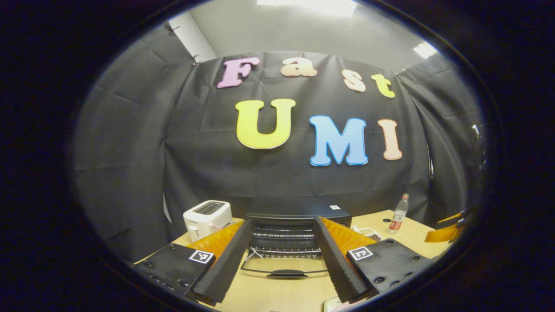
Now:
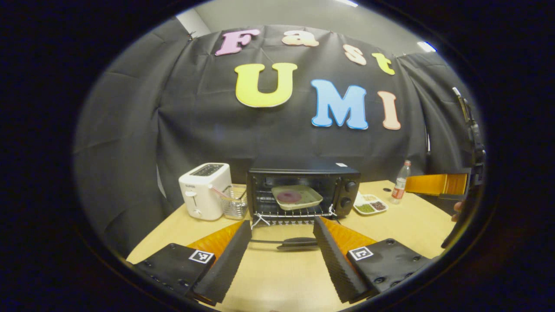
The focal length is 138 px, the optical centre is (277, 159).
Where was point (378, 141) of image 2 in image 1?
[378, 174]
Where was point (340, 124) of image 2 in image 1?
[339, 161]
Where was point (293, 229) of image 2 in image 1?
[284, 262]
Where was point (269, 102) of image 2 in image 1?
[268, 143]
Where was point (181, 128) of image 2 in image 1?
[186, 163]
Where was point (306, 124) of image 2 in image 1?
[305, 163]
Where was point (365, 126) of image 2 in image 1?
[364, 161]
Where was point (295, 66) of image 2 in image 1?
[293, 103]
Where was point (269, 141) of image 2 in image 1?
[268, 181]
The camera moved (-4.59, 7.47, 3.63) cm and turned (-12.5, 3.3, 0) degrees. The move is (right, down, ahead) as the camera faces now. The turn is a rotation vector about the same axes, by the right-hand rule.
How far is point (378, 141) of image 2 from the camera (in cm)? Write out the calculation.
Match in image 1: (378, 174)
Lens distortion: too large to triangulate
Estimated depth ≈ 70.8 cm
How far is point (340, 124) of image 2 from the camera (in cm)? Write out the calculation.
Match in image 1: (339, 161)
Lens distortion: too large to triangulate
Estimated depth ≈ 69.5 cm
